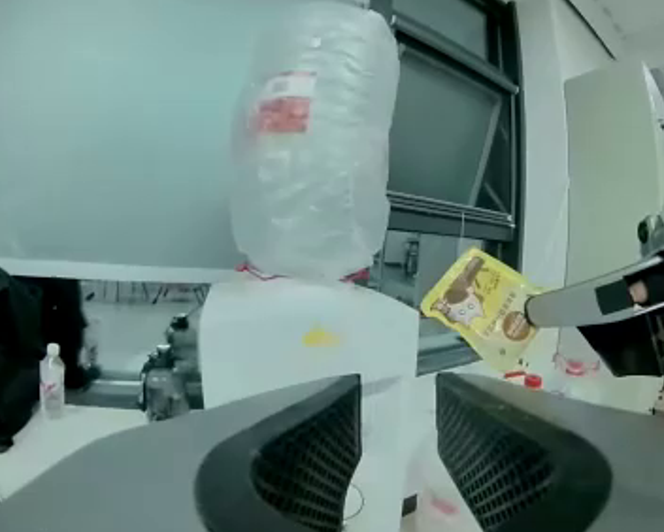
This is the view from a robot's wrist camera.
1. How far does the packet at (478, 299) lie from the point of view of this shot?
Close to 21.1 centimeters.
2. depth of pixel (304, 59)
I'd estimate 36.8 centimeters.
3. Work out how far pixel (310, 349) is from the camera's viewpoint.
37.8 centimeters from the camera.
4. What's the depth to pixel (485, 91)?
Depth: 132.5 centimeters.
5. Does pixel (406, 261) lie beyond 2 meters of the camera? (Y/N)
N.
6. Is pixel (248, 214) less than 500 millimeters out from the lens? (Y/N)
Y.
